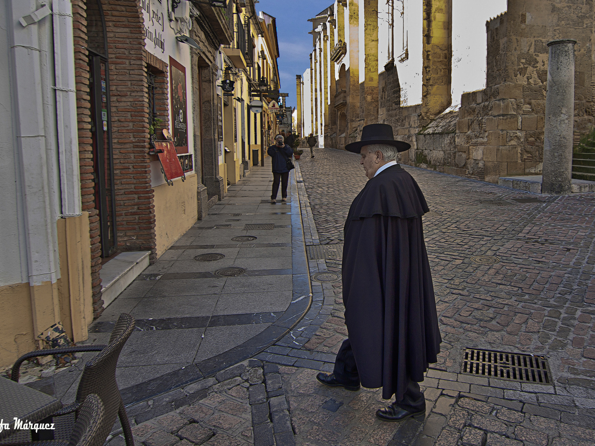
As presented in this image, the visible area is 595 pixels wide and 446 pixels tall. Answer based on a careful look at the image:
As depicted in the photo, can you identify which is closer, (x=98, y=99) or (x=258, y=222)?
(x=98, y=99)

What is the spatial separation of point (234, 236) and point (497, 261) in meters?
4.20

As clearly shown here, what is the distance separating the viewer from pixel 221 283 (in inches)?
217

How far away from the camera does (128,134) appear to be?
240 inches

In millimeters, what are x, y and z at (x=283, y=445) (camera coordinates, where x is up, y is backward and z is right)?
(-1215, -2627, -77)

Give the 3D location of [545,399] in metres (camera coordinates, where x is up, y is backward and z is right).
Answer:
(-1.12, -3.01, 1.57)

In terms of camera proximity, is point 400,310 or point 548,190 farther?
point 548,190

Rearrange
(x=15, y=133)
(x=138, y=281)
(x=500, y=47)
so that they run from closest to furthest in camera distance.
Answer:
(x=15, y=133)
(x=138, y=281)
(x=500, y=47)

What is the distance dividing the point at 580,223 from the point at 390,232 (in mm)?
6787

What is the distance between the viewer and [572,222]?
8092 millimetres

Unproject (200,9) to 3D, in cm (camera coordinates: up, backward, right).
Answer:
(424, -960, -193)

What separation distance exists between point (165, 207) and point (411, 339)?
5.33 m

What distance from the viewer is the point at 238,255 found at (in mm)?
6816

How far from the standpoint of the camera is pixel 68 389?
10.8 feet

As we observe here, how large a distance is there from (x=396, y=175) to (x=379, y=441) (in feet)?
4.85

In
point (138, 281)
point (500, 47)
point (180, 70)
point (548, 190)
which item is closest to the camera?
point (138, 281)

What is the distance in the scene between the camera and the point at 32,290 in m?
3.68

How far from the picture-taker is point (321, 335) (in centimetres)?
407

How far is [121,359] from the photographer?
371cm

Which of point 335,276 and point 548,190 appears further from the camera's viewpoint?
point 548,190

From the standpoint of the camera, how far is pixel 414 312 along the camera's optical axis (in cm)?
268

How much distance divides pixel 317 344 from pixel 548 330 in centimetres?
195

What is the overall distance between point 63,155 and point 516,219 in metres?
7.54
